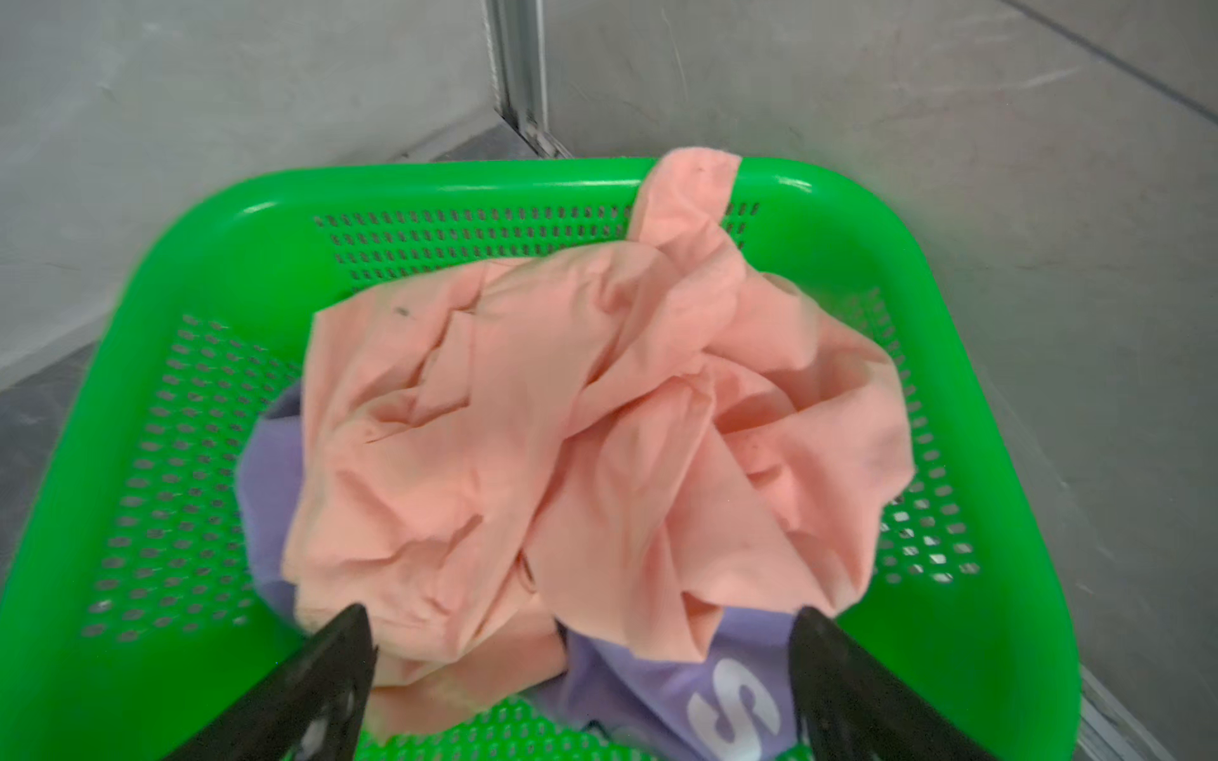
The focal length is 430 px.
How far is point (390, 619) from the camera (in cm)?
18.6
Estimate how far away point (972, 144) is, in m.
0.18
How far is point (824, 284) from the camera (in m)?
0.24
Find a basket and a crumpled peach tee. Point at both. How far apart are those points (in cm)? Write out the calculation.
Basket: pixel (408, 181), depth ≈ 21.6 cm
Crumpled peach tee: pixel (527, 422), depth ≈ 19.4 cm
Gap across the image ≈ 12.9 cm
Depth gap = 21.6 - 19.4 = 2.2 cm
Total distance = sqrt(gap across the image^2 + depth gap^2) = sqrt(12.9^2 + 2.2^2) = 13.1 cm
